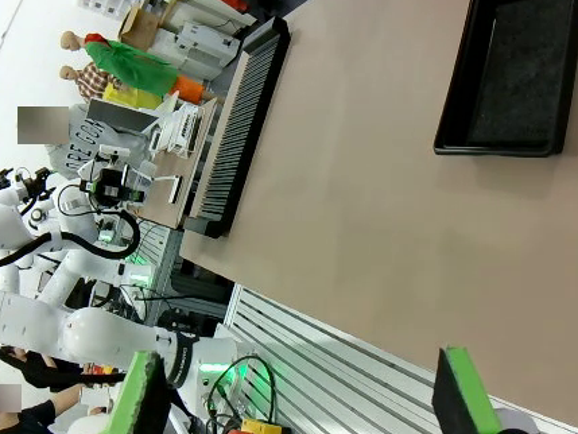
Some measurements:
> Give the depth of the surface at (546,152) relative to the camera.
327 millimeters.
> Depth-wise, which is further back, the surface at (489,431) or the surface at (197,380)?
The surface at (197,380).
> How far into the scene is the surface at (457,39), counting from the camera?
501 millimeters.
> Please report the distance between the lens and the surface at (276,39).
978 millimeters.
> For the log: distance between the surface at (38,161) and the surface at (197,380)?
4851 millimeters.
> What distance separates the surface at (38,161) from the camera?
4969 millimeters.
